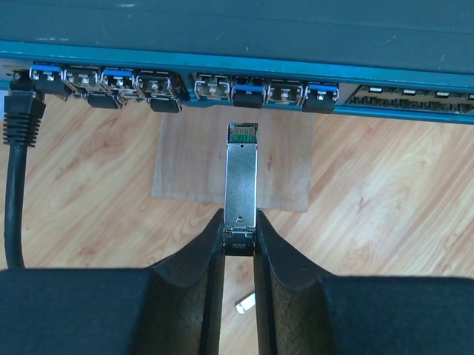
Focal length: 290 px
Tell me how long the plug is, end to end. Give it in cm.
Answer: 5.9 centimeters
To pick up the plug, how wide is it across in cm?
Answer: 1.4 centimeters
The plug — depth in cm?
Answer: 13.0 centimeters
